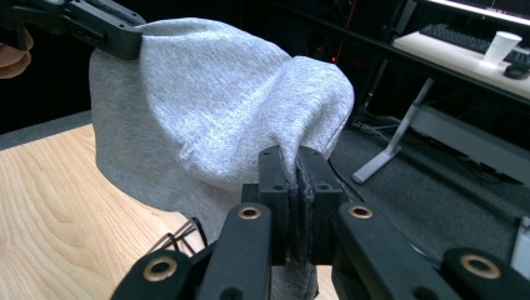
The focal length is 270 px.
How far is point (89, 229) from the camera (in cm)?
39.1
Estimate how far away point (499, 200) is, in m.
1.549
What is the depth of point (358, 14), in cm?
171.6
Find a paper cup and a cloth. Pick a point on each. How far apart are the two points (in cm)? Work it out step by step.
Paper cup: pixel (505, 41), depth ~ 92.6 cm
Cloth: pixel (214, 99), depth ~ 17.6 cm
Gap across the image ~ 92.2 cm
Depth gap = 92.6 - 17.6 = 75.0 cm
Straight-line distance = sqrt(gap across the image**2 + depth gap**2) = sqrt(92.2**2 + 75.0**2) = 118.9 cm
